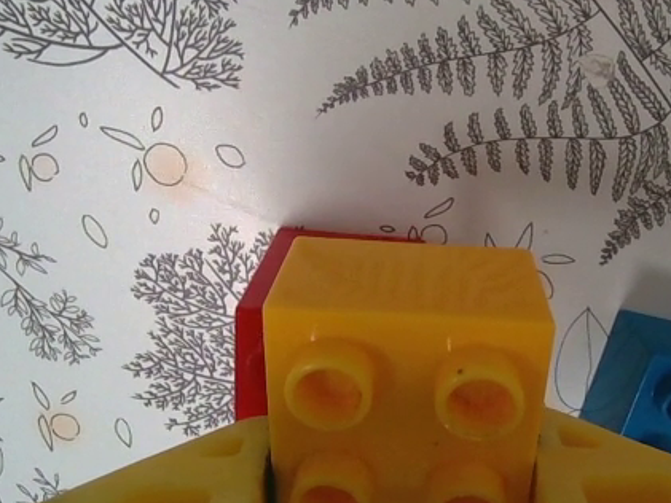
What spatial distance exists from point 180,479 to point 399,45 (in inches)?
3.32

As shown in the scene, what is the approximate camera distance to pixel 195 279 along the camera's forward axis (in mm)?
140

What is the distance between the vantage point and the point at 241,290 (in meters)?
0.140

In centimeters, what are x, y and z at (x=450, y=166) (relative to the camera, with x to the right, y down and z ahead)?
(2.4, -1.8, 12.6)

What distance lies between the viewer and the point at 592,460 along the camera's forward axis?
73mm

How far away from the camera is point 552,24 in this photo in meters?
0.114

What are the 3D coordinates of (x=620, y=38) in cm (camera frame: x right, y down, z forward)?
(5.5, -4.1, 11.3)

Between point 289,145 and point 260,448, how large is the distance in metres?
0.065

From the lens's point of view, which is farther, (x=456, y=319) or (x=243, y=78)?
(x=243, y=78)

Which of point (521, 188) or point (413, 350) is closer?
point (413, 350)

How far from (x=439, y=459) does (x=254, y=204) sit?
0.074 metres

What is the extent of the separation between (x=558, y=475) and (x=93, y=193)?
0.351 feet

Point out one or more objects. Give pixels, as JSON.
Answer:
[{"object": "red brick", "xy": [252, 338]}]

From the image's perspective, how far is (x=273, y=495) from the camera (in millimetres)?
79

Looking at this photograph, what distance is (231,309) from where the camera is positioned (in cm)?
14.2

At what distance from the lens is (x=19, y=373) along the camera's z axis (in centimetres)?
15.3

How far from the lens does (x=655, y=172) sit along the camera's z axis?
0.400 ft
